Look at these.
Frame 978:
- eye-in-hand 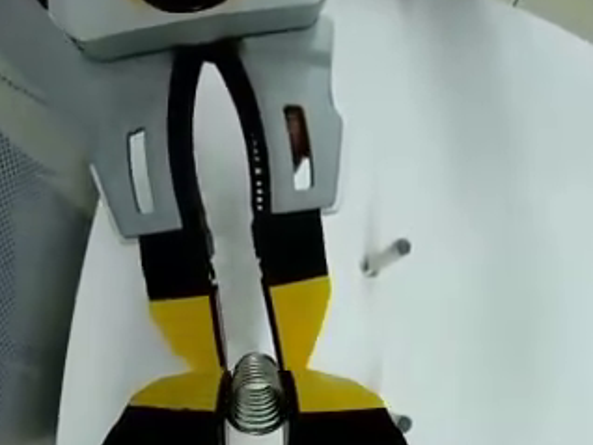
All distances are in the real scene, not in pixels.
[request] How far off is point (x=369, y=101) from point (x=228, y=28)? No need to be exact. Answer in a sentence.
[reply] It's about 26 cm.
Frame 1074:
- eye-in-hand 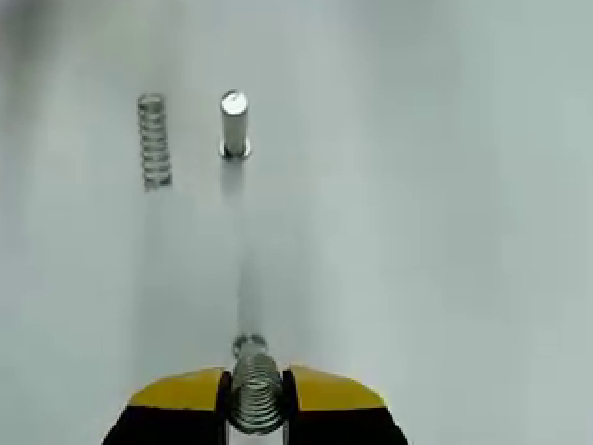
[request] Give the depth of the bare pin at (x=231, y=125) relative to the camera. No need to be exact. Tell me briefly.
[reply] Roughly 17 cm from the viewpoint.
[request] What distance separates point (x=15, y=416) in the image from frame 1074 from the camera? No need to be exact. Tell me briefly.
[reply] Around 16 cm.
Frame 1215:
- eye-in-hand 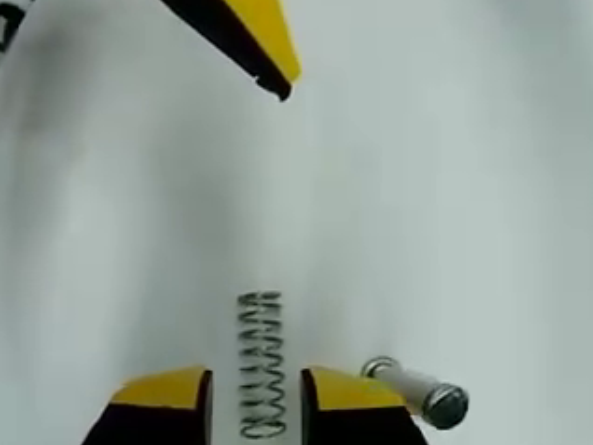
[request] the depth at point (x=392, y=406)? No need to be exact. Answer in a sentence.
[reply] It's roughly 8 cm from the lens.
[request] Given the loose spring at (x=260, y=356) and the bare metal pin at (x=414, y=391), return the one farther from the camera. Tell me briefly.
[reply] The loose spring.
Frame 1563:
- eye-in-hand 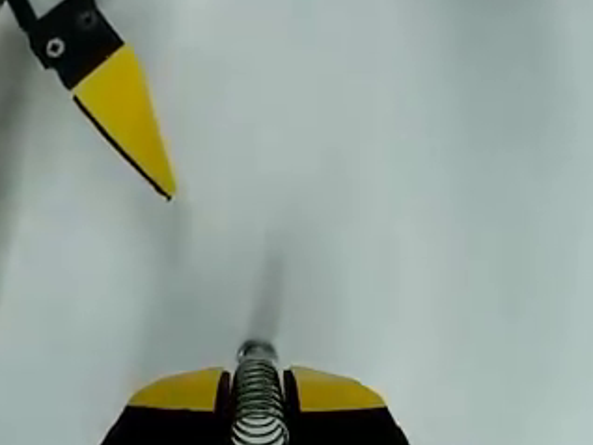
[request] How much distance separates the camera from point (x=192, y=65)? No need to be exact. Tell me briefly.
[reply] 18 cm or so.
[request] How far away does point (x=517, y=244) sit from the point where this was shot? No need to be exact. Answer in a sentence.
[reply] The camera is 19 cm from point (x=517, y=244).
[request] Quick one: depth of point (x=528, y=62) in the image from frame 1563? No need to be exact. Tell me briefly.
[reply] Roughly 21 cm from the viewpoint.
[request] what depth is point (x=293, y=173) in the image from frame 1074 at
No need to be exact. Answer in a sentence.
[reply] It's 22 cm away.
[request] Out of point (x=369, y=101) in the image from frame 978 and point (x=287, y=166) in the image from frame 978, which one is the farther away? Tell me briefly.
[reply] Farther: point (x=369, y=101) in the image from frame 978
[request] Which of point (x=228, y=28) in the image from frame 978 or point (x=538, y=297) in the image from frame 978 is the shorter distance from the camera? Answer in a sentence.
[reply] Point (x=228, y=28) in the image from frame 978 is in front.
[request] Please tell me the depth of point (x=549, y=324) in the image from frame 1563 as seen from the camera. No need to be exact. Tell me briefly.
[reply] 19 cm from the camera.
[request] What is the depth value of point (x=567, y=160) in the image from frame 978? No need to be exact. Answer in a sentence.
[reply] It's about 37 cm away.
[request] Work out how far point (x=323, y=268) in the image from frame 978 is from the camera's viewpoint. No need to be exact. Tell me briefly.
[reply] Close to 13 cm.
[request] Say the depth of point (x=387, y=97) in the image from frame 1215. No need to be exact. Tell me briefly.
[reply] Roughly 17 cm.
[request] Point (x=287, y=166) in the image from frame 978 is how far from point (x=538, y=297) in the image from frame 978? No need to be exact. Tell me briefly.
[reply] roughly 30 cm
